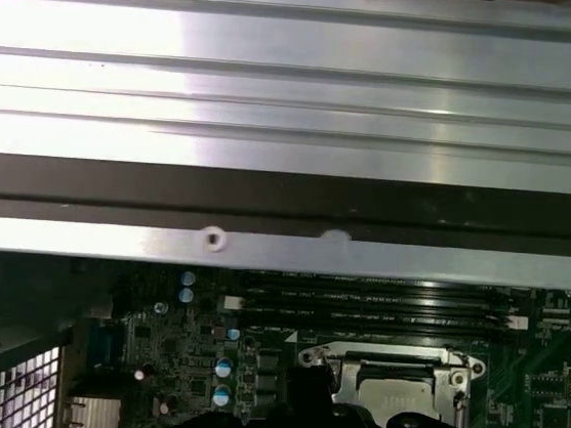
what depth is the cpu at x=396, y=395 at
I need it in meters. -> 0.21 meters.
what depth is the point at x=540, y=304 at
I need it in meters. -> 0.23 meters.
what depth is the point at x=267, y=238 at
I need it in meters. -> 0.08 meters.
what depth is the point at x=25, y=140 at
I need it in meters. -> 0.25 meters.
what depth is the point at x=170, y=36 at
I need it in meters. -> 0.26 meters.
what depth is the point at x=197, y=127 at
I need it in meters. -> 0.25 meters.
